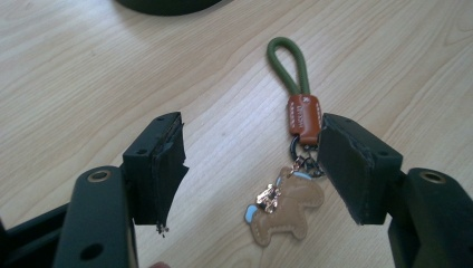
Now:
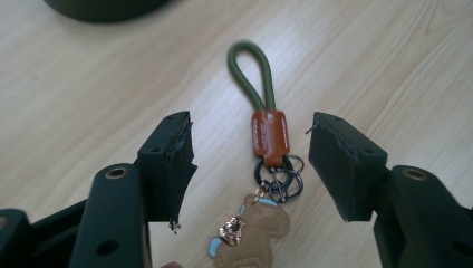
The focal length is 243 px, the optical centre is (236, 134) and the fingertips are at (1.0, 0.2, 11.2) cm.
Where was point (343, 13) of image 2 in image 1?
[369, 22]
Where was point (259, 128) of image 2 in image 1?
[295, 110]
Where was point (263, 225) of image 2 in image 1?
[298, 196]
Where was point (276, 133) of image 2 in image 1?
[311, 114]
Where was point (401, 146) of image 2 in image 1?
[425, 139]
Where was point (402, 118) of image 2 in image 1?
[425, 115]
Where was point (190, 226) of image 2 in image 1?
[227, 193]
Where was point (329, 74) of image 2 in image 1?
[357, 71]
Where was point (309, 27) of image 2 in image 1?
[339, 31]
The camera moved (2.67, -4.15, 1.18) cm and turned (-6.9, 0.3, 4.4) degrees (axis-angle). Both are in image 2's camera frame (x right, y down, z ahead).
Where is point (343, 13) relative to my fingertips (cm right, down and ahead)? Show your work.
Match in image 1: (369, 22)
Lens distortion: small
Corrected for the turn = (369, 22) rotated by (6.9, -0.3, -4.4) degrees = (366, -26)
Parallax in y = -26 - 13 = -39 px
Pixels from centre = -26 - 134 = -160 px
Depth = (focal length * move down - pixels from centre * move ahead) / parallax = (243 * (-4.15) - (-160) * 1.18) / (-39) = (-1008.45 - (-188.8)) / (-39) = -819.65 / (-39) = 21.0 cm
Right of the camera = (x - centre x) * depth / focal length = (343 - 236) * 21.0 / 243 = 9.2 cm
Down from the camera = (y - centre y) * depth / focal length = (13 - 134) * 21.0 / 243 = -10.5 cm
From the fingertips = (right, down, depth) - fingertips = (9.2, -10.5, 21.0) - (1.0, 0.2, 11.2) = (8.2, -10.7, 9.8) cm
Is that point where the fingertips would close? no
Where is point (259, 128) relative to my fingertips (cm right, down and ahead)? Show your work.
Match in image 1: (295, 110)
Lens distortion: small
Corrected for the turn = (295, 110) rotated by (6.9, -0.3, -4.4) degrees = (292, 75)
Parallax in y = 75 - 128 = -53 px
Pixels from centre = 75 - 134 = -59 px
Depth = (focal length * move down - pixels from centre * move ahead) / parallax = (243 * (-4.15) - (-59) * 1.18) / (-53) = (-1008.45 - (-69.62)) / (-53) = -938.83 / (-53) = 17.7 cm
Right of the camera = (x - centre x) * depth / focal length = (259 - 236) * 17.7 / 243 = 1.7 cm
Down from the camera = (y - centre y) * depth / focal length = (128 - 134) * 17.7 / 243 = -0.4 cm
From the fingertips = (right, down, depth) - fingertips = (1.7, -0.4, 17.7) - (1.0, 0.2, 11.2) = (0.7, -0.6, 6.5) cm
Is that point where the fingertips would close? no
